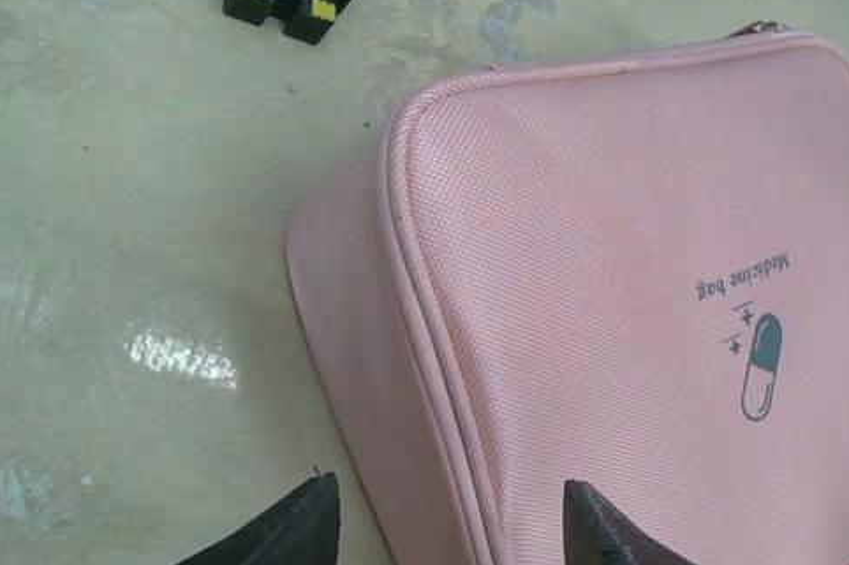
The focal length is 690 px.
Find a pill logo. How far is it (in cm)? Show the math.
Pixel: (763, 363)
Endpoints: (753, 419), (772, 313)
Span in pixels = sqrt((772 - 753)**2 + (419 - 313)**2) = 108 px
True span ~ 4.1 cm
Distance = focal length * true span / span in pixels = 690 * 4.1 / 108 = 26.2 cm
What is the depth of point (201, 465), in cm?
23.2
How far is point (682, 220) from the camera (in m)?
0.228
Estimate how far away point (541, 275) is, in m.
0.195
